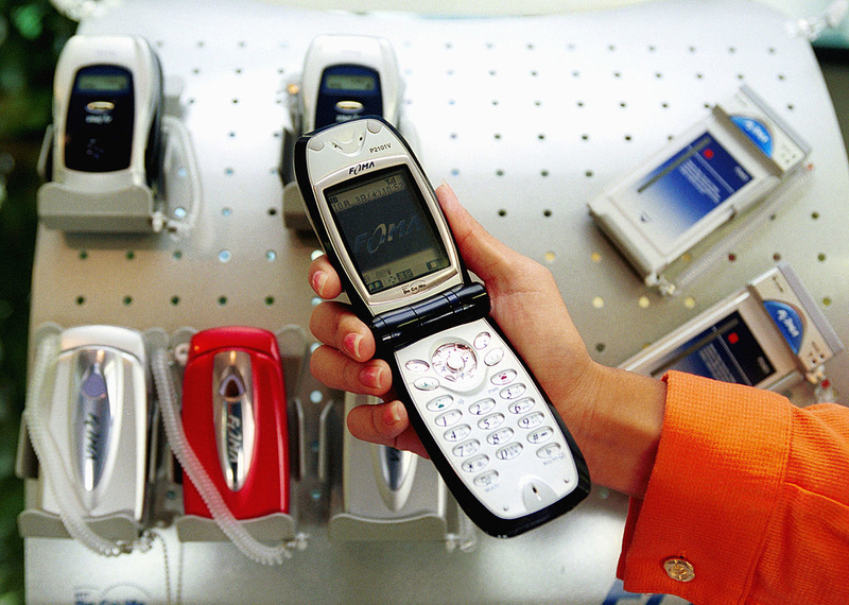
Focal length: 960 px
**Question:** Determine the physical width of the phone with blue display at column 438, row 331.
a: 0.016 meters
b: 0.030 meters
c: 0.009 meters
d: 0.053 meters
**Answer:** d

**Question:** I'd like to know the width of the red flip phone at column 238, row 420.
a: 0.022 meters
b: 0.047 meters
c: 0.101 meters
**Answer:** b

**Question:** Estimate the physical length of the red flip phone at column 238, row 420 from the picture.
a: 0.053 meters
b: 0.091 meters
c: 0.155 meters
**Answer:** b

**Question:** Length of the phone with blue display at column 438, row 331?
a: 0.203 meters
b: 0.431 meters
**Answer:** a

